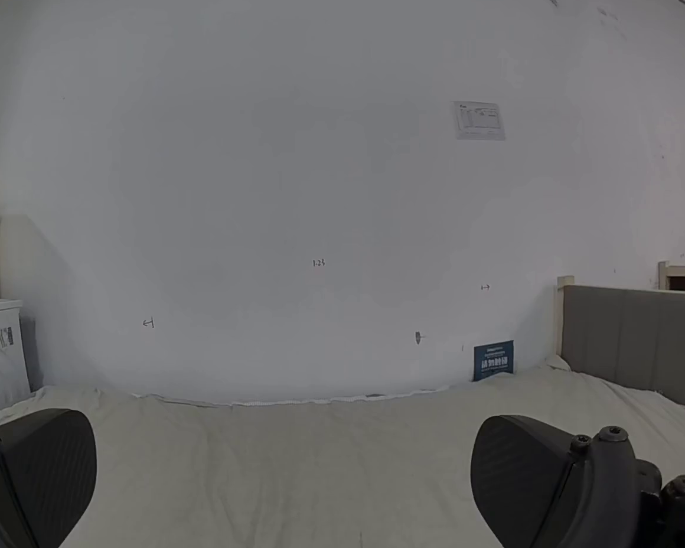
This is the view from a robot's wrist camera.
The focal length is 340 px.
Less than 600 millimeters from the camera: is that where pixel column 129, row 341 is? nope
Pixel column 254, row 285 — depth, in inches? 43.9 inches
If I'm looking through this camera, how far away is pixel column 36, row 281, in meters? 1.037 meters
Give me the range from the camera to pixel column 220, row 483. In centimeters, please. 57.3 centimeters
